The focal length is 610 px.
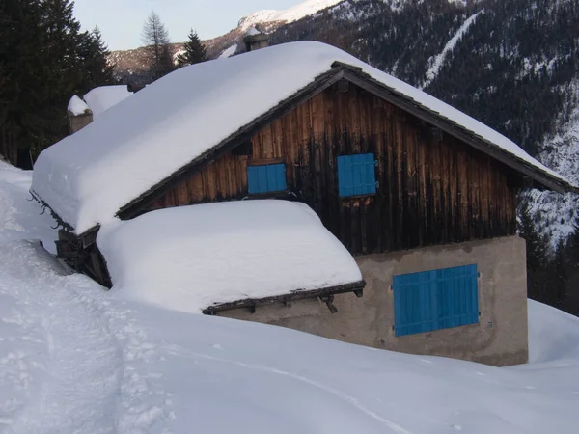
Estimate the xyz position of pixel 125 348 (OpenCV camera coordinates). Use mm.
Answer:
(-1905, 1534, 7148)

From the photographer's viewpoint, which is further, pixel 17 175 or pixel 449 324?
pixel 17 175

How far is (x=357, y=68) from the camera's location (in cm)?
1127

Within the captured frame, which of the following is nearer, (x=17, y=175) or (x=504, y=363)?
(x=504, y=363)

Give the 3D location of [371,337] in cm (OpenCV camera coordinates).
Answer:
(158, 233, 1188)

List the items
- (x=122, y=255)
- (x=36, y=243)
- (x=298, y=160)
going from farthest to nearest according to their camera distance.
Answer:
(x=36, y=243), (x=298, y=160), (x=122, y=255)

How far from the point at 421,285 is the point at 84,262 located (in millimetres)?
7235

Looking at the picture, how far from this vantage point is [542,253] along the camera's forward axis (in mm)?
55000

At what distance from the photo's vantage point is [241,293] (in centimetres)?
934

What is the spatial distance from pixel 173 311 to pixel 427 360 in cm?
409

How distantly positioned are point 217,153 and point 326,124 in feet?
7.44

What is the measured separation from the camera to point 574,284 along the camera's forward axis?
65375 mm

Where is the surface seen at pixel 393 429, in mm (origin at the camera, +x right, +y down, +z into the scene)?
(1023, 2098, 6051)

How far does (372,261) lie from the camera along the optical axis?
12172 mm

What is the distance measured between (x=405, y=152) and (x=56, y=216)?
24.6ft

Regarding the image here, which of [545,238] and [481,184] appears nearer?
[481,184]

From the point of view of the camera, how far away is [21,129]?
32.9m

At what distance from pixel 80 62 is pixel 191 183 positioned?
37.6m

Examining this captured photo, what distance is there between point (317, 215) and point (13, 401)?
6.84 m

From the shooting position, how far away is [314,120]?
1177cm

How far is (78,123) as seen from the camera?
26797mm

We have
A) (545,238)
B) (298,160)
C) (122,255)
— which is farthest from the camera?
(545,238)

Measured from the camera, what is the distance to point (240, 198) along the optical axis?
11516 mm
